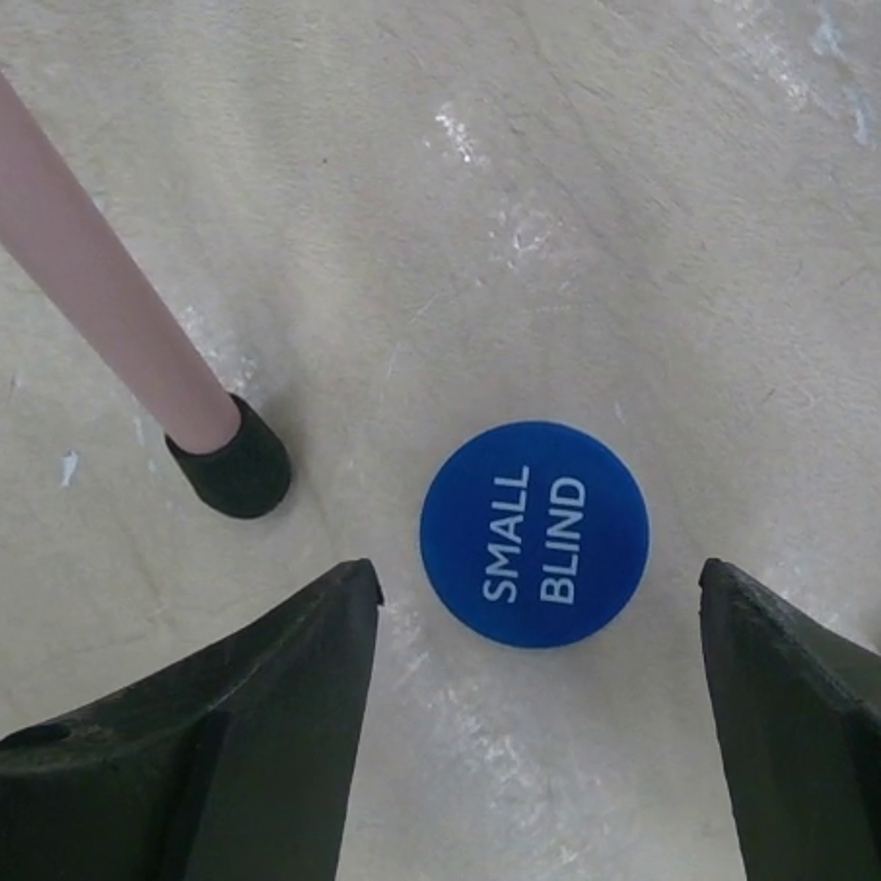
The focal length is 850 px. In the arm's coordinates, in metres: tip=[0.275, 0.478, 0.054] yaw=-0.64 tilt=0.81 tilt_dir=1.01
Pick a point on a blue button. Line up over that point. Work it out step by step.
Blue button: at (535, 510)
Spot straight below the gripper: (545, 600)
Gap right in the image ≈ -0.002 m
Gap up in the image ≈ 0.018 m
Image right, in the arm's axes = (cos(yaw), sin(yaw)) = (cos(-0.64), sin(-0.64)) = (0.802, -0.597)
Image up, in the arm's axes = (-sin(yaw), cos(yaw)) = (0.597, 0.802)
Move = gap right * image right + gap up * image up = -0.002 * (0.802, -0.597) + 0.018 * (0.597, 0.802) = (0.009, 0.016) m
Goal = tip + move = (0.275, 0.478) + (0.009, 0.016) = (0.284, 0.494) m
Length of the move = sqrt(0.009^2 + 0.016^2) = 0.018 m
Lined up to begin with (within 0.02 m)? 0.018 < 0.02, so yes
